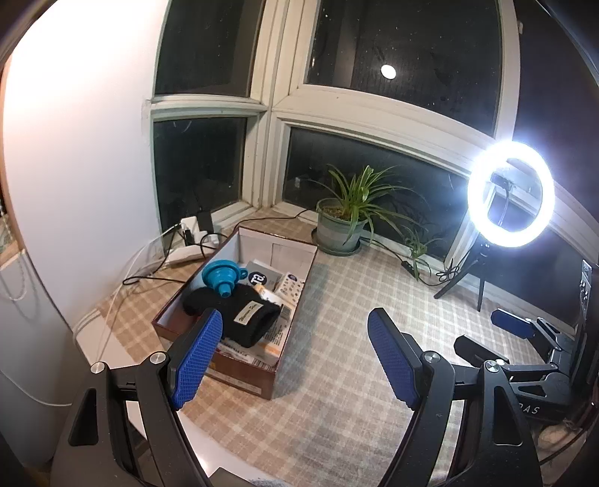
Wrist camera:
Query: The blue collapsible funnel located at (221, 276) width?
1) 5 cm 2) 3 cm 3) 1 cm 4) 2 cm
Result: 1
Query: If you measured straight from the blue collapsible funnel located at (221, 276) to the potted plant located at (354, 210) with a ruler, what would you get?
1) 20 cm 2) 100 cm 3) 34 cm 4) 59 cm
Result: 3
